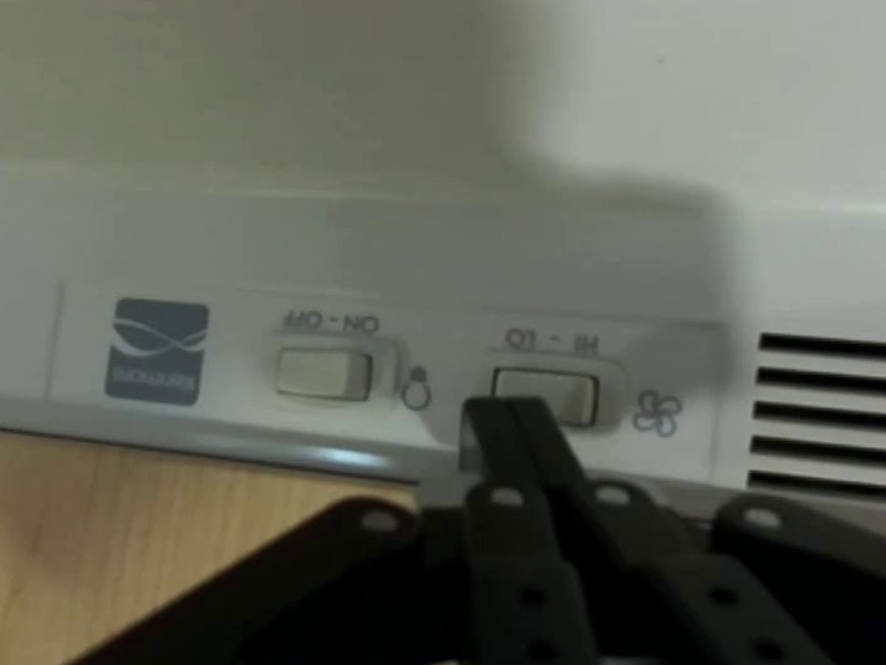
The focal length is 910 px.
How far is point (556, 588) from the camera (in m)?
0.099
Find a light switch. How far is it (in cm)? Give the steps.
Position in the image: (324, 372)
Opposite edges: (277, 369), (370, 377)
Span in the image = √((370 − 277)² + (377 − 369)²) = 93 px
True span ≈ 2.0 cm
Depth = focal length × true span ÷ span in the image = 910 × 2.0 ÷ 93 = 19.6 cm
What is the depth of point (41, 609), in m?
0.194
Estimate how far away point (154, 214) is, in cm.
20.8
